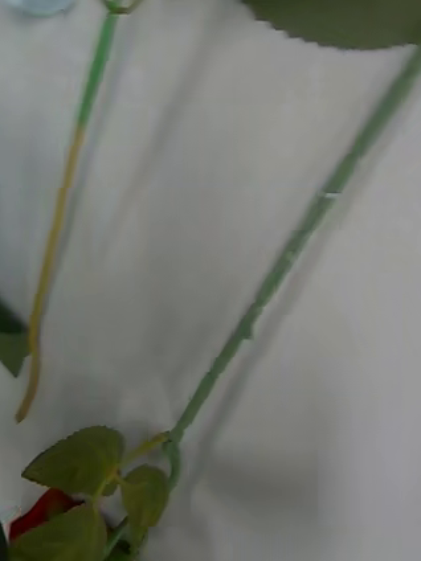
- Estimate how far from the lens the blue flower stem at (69, 167) is. Report lengths in inches.
- Approx. 8.8 inches.
- please estimate depth for point (311, 119)
Report lengths in inches.
- Approx. 7.4 inches.
- For this image, determine the depth of point (396, 151). Report lengths in inches.
- Approx. 7.2 inches.
